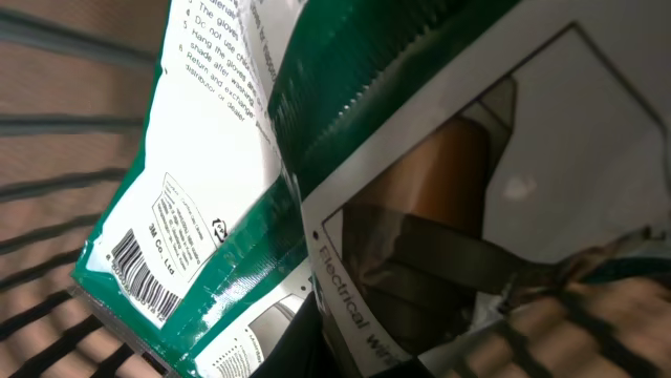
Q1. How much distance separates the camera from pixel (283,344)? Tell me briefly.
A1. The camera is 6.4 centimetres from pixel (283,344).

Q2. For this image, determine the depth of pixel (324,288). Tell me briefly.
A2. Roughly 7.2 centimetres from the viewpoint.

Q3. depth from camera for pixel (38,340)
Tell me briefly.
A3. Roughly 19.8 centimetres.

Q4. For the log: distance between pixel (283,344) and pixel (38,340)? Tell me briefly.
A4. 22.0 centimetres or so.

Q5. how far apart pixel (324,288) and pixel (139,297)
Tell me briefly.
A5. About 13.9 centimetres, straight-line.

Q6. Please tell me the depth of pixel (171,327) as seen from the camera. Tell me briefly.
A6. Somewhere near 16.8 centimetres.

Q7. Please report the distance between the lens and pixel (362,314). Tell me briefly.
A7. Looks like 6.8 centimetres.

